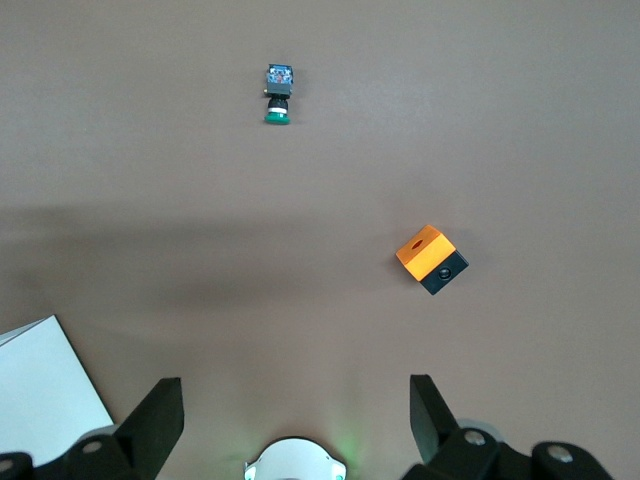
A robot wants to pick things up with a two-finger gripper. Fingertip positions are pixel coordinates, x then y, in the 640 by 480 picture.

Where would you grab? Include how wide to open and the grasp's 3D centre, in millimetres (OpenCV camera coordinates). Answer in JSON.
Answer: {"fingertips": [[409, 279], [454, 240]], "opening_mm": 90, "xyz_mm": [167, 28, 591]}

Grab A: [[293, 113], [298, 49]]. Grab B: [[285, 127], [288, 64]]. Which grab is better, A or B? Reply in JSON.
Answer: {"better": "B", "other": "finger_hits_object"}

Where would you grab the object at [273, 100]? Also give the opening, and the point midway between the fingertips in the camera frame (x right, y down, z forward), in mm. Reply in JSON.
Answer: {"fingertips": [[260, 93], [298, 97]], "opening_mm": 56, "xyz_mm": [-64, -217, 573]}

